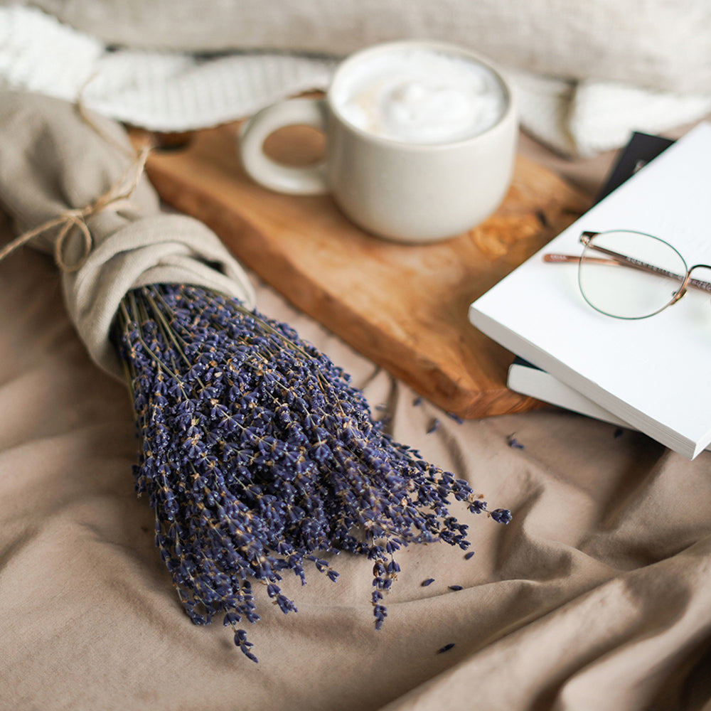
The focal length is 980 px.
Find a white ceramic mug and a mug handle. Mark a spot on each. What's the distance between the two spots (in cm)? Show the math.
White ceramic mug: at (397, 162), depth ≈ 46.3 cm
Mug handle: at (273, 168), depth ≈ 51.5 cm
Difference in the image plane ≈ 6.3 cm
Depth difference = 51.5 − 46.3 = 5.2 cm
Straight-line distance = √(difference in the image plane² + depth difference²) = √(6.3² + 5.2²) = 8.2 cm
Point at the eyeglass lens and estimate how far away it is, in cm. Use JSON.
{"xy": [629, 273], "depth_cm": 44.4}
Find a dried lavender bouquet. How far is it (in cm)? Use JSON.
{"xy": [265, 458], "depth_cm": 38.5}
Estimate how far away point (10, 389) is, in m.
0.46
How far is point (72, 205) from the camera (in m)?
0.47
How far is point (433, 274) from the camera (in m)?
0.50
